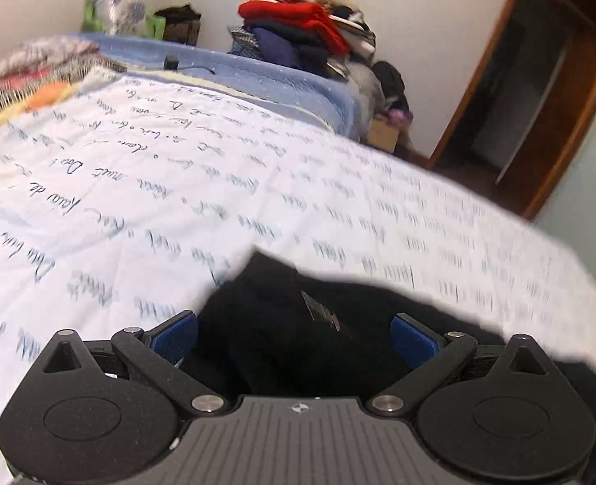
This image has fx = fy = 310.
ok so the spot at (534, 92) and the spot at (453, 193), which one is further away from the camera in this shot
1) the spot at (534, 92) 2) the spot at (453, 193)
1) the spot at (534, 92)

How much more depth does the spot at (443, 132) have than the spot at (141, 252)?
1) 119 cm 2) 411 cm 3) 64 cm 4) 222 cm
4) 222 cm

So how far away from us is the spot at (151, 342) in this picture?
1) 6 cm 2) 4 cm 3) 2 cm 4) 9 cm
4) 9 cm

